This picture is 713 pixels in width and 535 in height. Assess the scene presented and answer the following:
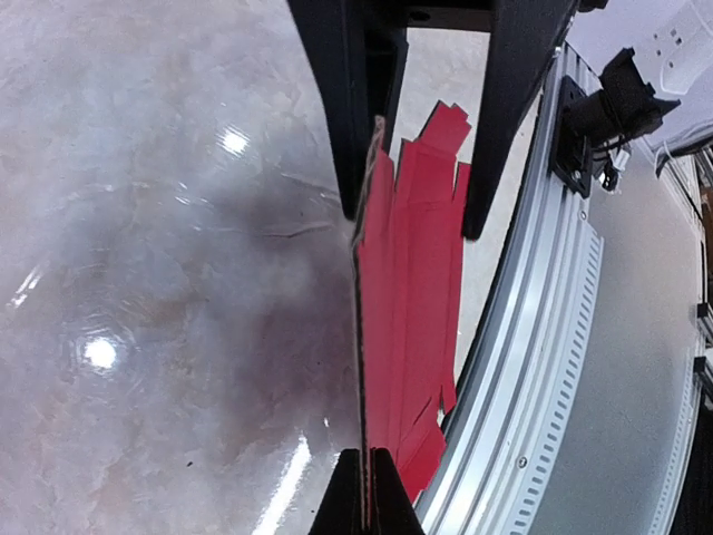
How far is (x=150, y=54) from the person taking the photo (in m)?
0.231

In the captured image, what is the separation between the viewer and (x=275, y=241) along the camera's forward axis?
0.248 m

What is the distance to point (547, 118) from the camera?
422 millimetres

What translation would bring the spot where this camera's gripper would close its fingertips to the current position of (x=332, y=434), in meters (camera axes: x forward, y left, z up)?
(0.143, 0.018, -0.056)

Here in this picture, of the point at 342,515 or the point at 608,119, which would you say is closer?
the point at 342,515

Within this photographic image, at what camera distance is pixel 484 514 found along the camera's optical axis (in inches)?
10.70

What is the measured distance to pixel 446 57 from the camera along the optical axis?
0.360m

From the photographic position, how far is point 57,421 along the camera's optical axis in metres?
0.167

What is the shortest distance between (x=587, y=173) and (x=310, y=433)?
420mm

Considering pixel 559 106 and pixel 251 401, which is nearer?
pixel 251 401

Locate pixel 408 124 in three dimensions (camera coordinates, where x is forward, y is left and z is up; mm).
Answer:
(315, -42, 121)

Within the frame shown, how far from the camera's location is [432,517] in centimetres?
25.4

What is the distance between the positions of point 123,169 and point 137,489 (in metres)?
0.194

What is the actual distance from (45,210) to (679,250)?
2.801 feet

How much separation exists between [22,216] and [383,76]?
0.735 feet

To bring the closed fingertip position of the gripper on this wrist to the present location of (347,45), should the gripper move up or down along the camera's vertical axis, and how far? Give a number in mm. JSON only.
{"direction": "up", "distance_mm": 105}

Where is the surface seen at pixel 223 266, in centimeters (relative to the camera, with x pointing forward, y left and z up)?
(23.0, 8.2, 0.1)

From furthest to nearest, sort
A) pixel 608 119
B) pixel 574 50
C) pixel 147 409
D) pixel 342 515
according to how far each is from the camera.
pixel 574 50 > pixel 608 119 > pixel 147 409 > pixel 342 515

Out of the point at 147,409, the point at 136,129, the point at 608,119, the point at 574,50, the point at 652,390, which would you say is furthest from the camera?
the point at 574,50

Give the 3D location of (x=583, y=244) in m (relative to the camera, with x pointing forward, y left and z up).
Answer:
(0.390, -0.251, 0.026)

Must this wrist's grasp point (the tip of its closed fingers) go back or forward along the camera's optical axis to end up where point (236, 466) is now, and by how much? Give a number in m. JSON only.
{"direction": "forward", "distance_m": 0.114}

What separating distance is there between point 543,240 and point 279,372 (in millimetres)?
282

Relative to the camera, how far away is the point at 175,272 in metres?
0.217

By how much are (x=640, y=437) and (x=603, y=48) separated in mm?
598

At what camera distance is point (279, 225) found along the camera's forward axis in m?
0.251

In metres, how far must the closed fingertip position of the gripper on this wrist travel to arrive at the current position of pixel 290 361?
0.148

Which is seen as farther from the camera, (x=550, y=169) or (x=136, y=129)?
(x=550, y=169)
